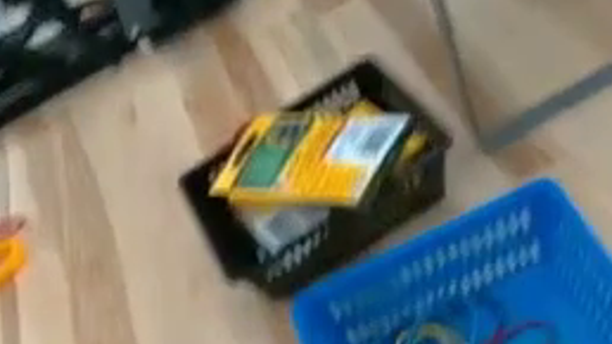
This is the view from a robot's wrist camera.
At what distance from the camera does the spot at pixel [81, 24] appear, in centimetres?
The depth is 79.5 cm.
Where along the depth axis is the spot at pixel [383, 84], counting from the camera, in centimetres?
Estimated at 52.3 cm.
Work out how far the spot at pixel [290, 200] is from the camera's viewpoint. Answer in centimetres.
Its depth is about 45.7 cm.
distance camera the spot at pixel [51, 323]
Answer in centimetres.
The camera is 55.4 cm from the spot at pixel [51, 323].
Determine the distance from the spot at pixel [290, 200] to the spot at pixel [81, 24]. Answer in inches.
It comes to 17.0 in.
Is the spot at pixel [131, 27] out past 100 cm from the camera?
no
